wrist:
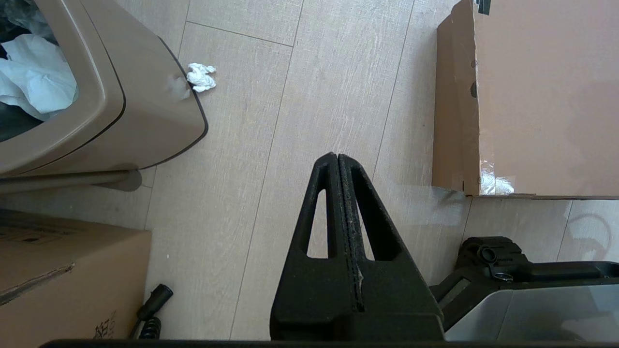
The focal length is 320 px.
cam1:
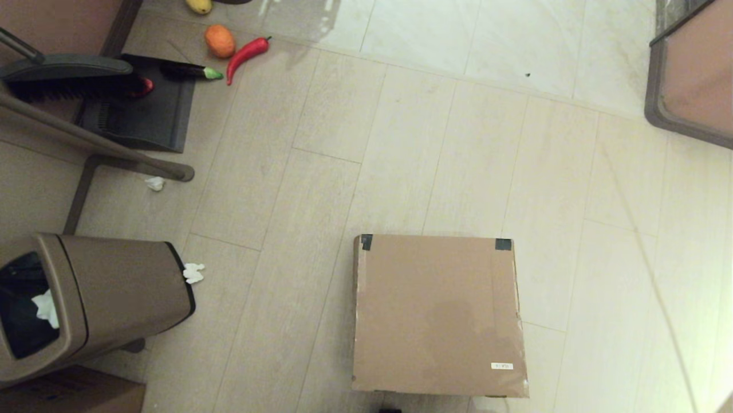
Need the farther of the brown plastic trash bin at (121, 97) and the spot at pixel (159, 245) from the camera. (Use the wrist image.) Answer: The spot at pixel (159, 245).
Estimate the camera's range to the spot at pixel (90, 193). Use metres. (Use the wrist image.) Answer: 0.672 m.
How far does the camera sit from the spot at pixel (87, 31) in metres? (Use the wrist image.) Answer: 0.322 m.
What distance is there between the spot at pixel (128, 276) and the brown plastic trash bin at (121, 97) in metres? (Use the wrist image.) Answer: 0.411 m.
